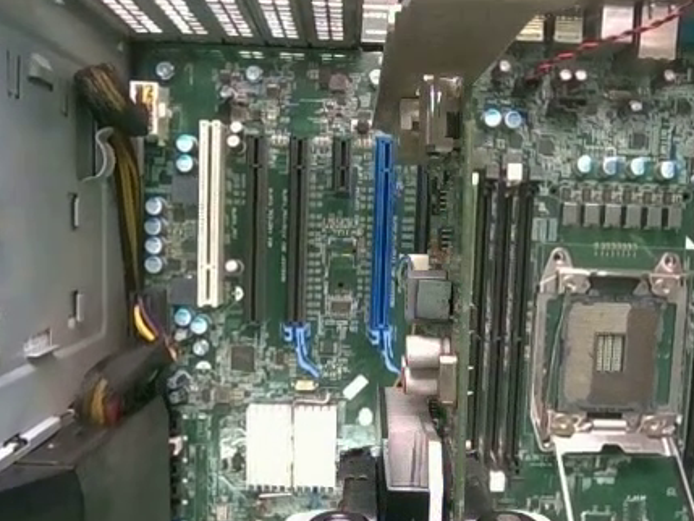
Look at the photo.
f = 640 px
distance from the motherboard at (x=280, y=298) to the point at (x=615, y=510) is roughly 8 inches
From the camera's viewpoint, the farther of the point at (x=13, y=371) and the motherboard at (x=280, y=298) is the motherboard at (x=280, y=298).
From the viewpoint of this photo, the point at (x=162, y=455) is 11 inches away.
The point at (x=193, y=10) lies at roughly 10 inches from the camera.
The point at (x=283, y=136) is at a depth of 12 inches.
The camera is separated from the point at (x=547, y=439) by 12 inches.
